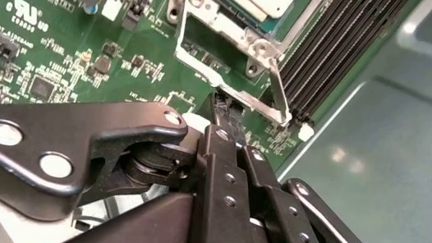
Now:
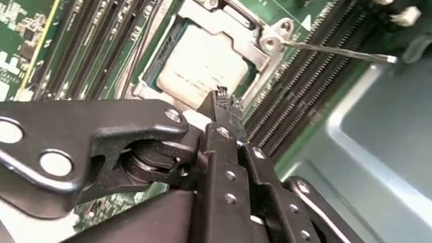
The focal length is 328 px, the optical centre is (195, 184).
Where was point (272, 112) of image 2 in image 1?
[340, 19]
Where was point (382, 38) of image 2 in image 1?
out of view
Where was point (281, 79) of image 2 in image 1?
out of view
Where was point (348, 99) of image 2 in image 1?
[424, 6]
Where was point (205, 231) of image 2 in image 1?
on the gripper
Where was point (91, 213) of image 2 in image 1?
hidden
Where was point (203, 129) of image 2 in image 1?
moved
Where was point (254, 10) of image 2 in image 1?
out of view
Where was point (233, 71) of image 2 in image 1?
out of view
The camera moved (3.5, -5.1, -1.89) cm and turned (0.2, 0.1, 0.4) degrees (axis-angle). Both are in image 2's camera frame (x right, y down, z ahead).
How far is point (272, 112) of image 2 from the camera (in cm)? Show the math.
Same point in image 1: (340, 19)
Lens distortion: small
Corrected for the turn = (340, 19) rotated by (-0.2, -0.1, -0.4) degrees = (338, 20)
Shift in y = 20 − 112 = -92 px
Pixels from centre = 20 − 184 = -164 px
Depth = (focal length × move down − pixels from centre × move ahead) / shift = (328 × (-5.1) − (-164) × (-1.89)) / (-92) = (-1672.8 − 309.96) / (-92) = -1982.76 / (-92) = 21.6 cm
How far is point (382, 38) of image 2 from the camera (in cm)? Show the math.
Same point in image 1: out of view, so can't triangulate
Depth by eye ≈ 19.3 cm
